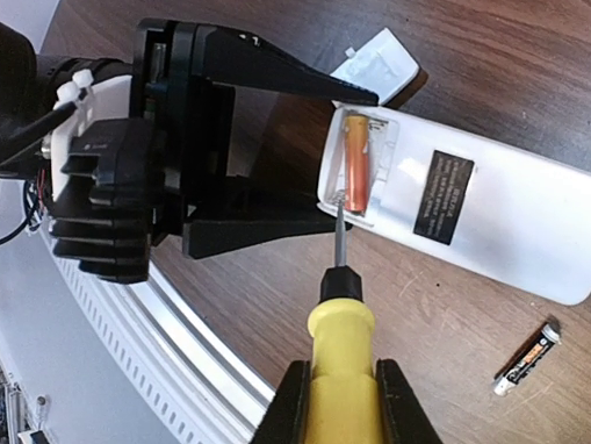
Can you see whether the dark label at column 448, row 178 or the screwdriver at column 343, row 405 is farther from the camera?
dark label
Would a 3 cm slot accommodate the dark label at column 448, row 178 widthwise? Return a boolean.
true
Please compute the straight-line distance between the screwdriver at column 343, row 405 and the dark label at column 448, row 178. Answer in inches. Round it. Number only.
4
